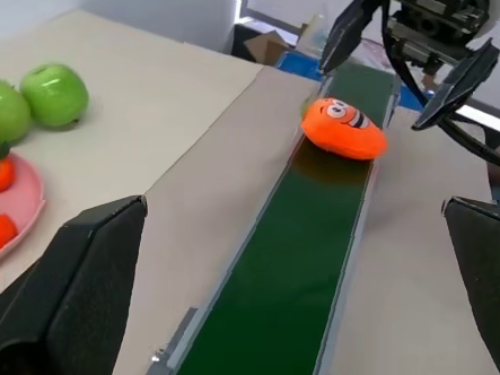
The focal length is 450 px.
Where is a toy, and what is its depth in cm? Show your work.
Location: (345, 129)
Endpoints: (304, 111), (384, 151)
Size in the image = √((384 − 304)² + (151 − 111)²) = 89 px
Physical size ≈ 8.7 cm
Distance = focal length × physical size / size in the image = 450 × 8.7 / 89 = 44.0 cm
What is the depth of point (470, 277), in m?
0.092
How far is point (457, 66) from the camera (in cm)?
26.5
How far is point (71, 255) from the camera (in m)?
0.070
